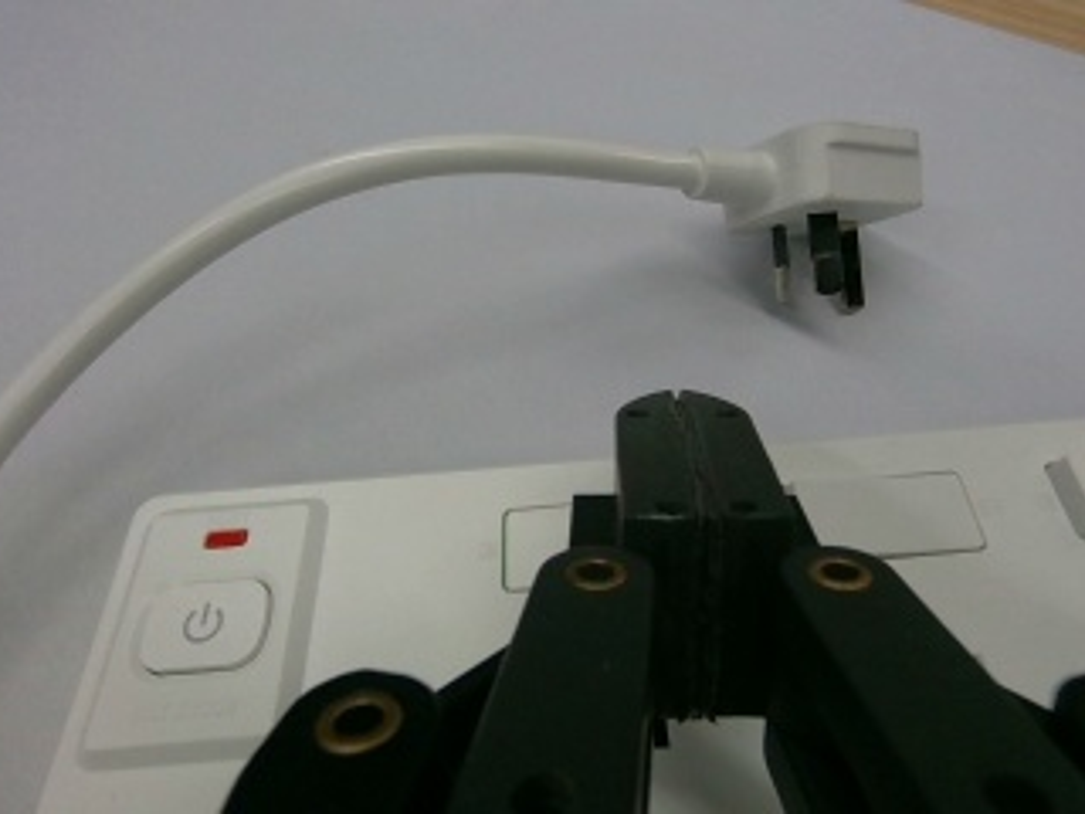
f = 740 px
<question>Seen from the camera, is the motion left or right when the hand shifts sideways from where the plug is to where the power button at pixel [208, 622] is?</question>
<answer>left</answer>
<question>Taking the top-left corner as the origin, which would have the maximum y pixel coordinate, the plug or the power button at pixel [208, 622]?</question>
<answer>the power button</answer>
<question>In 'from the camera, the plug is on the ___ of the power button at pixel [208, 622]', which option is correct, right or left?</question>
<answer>right</answer>
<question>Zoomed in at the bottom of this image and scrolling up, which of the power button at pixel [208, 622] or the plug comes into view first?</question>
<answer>the power button</answer>
